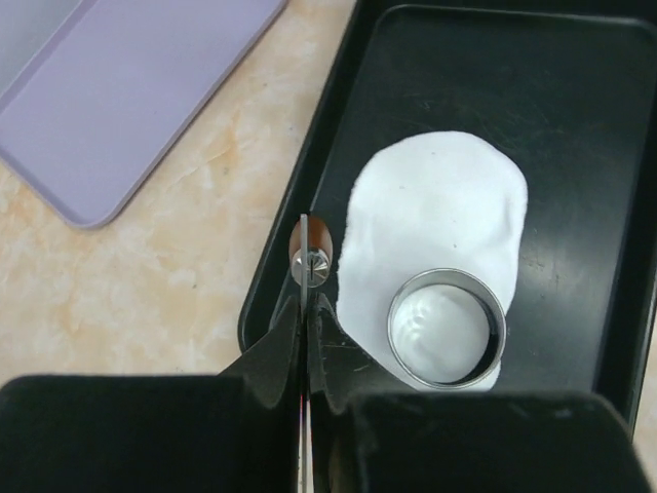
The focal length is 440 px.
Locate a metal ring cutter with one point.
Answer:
[447, 329]

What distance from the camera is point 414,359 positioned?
0.296 metres

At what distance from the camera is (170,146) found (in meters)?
0.391

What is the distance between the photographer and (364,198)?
329 mm

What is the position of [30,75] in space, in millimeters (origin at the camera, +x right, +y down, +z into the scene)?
(-322, -185, 460)

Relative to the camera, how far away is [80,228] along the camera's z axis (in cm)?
38.1

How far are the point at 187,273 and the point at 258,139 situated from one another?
12.8 cm

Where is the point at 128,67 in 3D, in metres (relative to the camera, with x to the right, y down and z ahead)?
(-0.201, -0.180, 0.433)

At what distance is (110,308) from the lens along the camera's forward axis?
363 mm

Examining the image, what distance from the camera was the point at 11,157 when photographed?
435 mm

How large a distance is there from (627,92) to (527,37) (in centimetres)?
8.4

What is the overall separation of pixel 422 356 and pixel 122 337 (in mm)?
236

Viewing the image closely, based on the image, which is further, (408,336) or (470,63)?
(470,63)

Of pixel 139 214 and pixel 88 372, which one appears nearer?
pixel 88 372

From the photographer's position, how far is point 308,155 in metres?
0.338

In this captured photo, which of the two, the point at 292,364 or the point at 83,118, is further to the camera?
the point at 83,118

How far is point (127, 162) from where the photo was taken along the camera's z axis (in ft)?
1.307

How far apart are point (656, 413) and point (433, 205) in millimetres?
179
